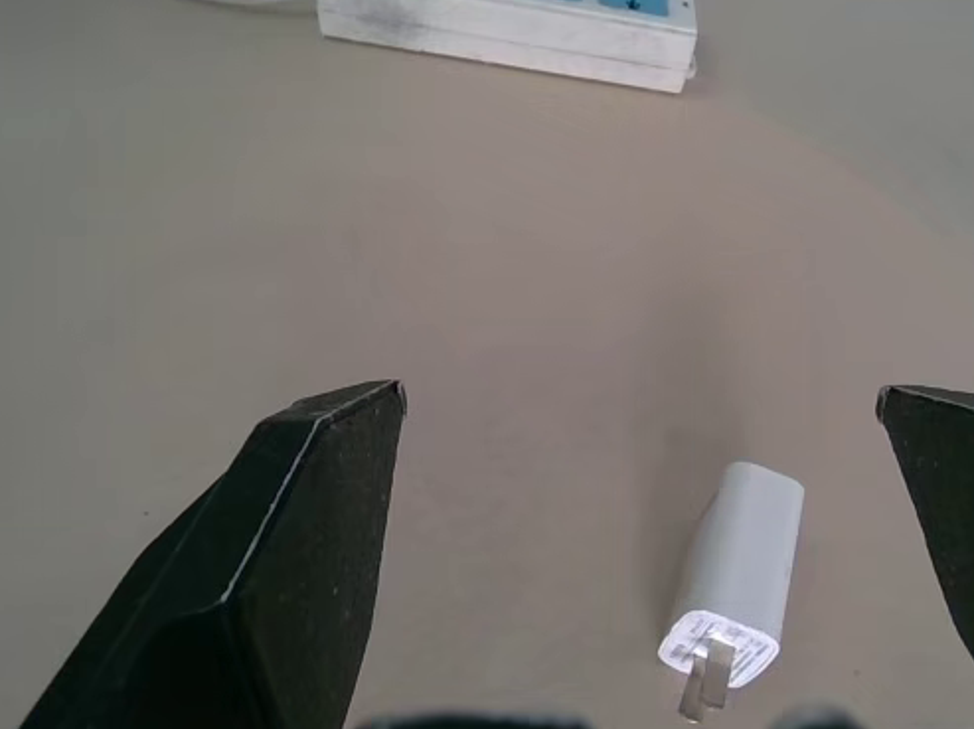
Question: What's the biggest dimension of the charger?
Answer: 7.2cm.

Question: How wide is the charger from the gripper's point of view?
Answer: 2.9cm.

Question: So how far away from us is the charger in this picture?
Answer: 20.7cm.

